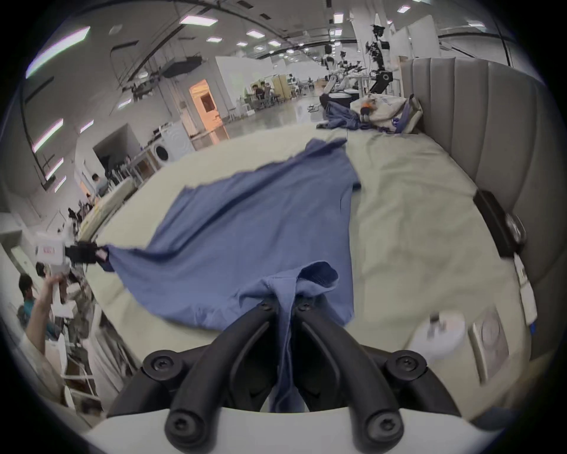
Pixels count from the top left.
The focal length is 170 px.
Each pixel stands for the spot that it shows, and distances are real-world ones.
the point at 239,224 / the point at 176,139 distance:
3.212 meters.
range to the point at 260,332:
0.072 meters.
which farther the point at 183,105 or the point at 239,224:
The point at 183,105.
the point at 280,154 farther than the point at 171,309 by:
0.335 meters.
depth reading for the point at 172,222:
0.448 meters.
